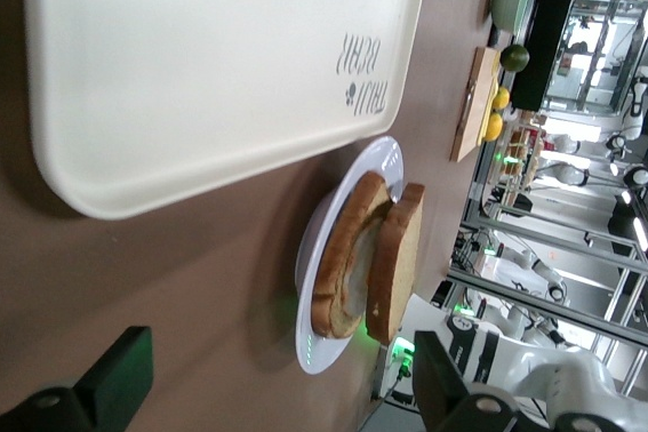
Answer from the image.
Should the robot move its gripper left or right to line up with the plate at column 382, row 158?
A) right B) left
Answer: A) right
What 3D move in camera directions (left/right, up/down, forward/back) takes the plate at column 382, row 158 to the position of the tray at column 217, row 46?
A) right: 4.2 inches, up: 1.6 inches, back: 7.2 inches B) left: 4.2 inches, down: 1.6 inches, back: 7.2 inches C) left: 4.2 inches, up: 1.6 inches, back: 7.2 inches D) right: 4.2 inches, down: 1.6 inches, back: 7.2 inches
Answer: C) left: 4.2 inches, up: 1.6 inches, back: 7.2 inches
